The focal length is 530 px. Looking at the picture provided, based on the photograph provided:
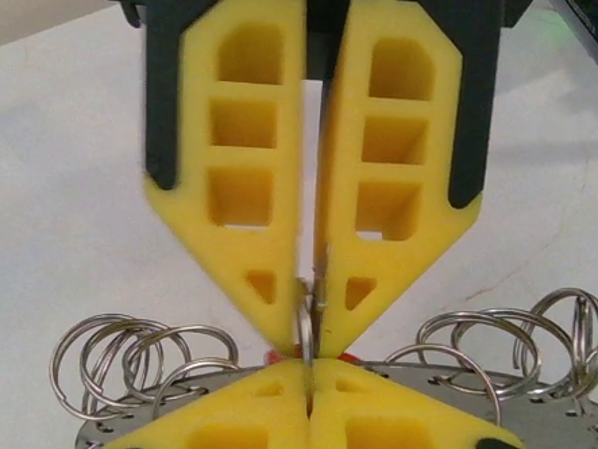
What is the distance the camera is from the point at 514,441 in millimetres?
66

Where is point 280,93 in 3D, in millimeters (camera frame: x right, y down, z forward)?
(-3, -22, 87)

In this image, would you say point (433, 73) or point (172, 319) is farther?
point (172, 319)

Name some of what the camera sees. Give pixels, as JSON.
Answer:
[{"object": "flat grey metal band", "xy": [540, 425]}]

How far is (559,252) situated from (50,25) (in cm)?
64.8

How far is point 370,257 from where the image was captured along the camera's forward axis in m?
0.091

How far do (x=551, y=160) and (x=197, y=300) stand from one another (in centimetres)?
22.5

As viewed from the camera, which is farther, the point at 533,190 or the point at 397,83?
the point at 533,190

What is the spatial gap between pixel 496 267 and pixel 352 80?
8.63 inches

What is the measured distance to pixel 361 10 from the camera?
87 mm

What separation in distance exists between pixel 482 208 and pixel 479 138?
223 millimetres

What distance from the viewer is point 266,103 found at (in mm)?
88

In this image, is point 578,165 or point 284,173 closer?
point 284,173

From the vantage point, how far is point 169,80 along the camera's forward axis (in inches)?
3.40

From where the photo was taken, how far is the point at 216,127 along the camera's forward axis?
9.3cm

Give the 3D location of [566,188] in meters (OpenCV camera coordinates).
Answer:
(0.148, -0.020, 0.292)

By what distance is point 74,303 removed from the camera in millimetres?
353

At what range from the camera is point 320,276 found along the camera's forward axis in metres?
0.096
